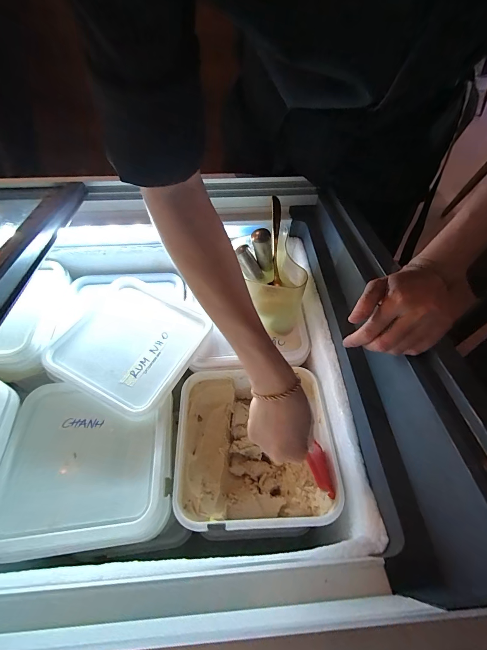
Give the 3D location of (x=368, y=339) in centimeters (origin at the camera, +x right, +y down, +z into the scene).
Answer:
(12.9, 1.5, 30.9)

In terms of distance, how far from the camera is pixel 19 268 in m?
0.36

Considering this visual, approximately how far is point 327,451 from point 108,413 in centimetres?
33.9

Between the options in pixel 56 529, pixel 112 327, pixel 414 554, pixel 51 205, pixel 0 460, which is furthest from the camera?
pixel 112 327

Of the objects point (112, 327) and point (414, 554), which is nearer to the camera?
point (414, 554)

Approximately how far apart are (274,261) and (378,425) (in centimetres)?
28.6

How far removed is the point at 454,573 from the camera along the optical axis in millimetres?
246

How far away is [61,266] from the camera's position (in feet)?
1.93

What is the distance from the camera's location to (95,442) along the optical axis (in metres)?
0.44

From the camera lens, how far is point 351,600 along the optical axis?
24.1 centimetres

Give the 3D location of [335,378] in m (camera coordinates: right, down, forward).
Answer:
(0.132, 0.076, 0.426)

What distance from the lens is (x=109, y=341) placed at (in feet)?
1.72

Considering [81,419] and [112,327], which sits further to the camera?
[112,327]

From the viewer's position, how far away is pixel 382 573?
10.49 inches

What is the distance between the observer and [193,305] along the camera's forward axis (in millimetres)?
591

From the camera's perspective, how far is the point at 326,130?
1.337 ft

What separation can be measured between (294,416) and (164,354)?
274 millimetres

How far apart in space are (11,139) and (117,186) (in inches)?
40.86

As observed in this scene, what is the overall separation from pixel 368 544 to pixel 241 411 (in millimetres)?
291

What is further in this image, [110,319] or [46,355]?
[110,319]

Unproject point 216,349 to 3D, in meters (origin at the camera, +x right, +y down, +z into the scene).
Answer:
(-0.050, 0.045, 0.544)

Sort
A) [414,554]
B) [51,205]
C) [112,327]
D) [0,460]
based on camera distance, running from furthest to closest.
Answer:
[112,327]
[51,205]
[0,460]
[414,554]

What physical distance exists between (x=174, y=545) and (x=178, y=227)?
1.870 feet
